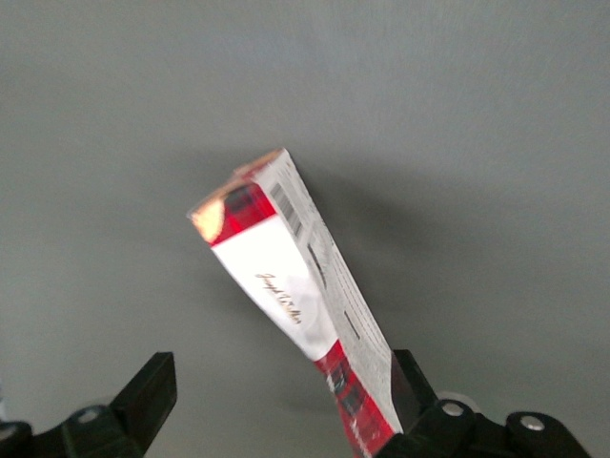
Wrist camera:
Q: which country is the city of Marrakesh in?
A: Morocco
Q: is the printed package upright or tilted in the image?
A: tilted
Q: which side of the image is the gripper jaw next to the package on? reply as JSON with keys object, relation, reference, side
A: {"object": "black gripper jaw", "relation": "next to", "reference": "package", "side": "right"}
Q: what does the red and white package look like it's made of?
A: thin cardboard
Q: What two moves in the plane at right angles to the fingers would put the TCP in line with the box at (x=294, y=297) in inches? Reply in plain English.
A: Jog 0.2 inches right and 0.8 inches up.
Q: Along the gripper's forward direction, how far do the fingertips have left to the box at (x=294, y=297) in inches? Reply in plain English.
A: About 0.5 inches.
